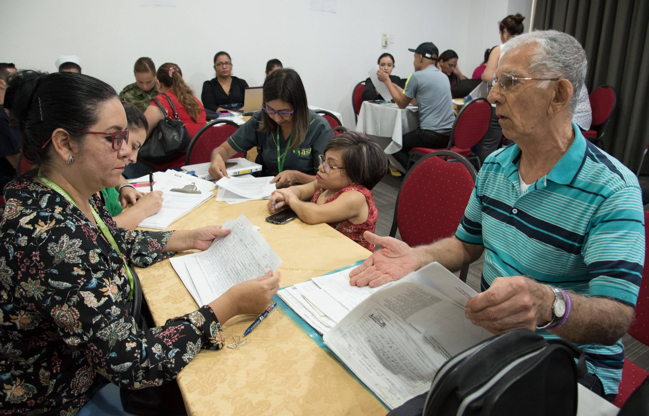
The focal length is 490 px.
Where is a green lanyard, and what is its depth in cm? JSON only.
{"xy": [98, 221], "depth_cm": 121.3}
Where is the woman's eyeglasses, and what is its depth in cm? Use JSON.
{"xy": [113, 136], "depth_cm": 107.6}
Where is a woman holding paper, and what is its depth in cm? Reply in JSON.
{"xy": [280, 134], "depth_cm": 214.0}
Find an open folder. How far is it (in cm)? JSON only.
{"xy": [390, 327], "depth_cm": 94.6}
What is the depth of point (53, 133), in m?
1.013
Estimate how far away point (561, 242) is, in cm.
107.3
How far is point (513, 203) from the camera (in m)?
1.161
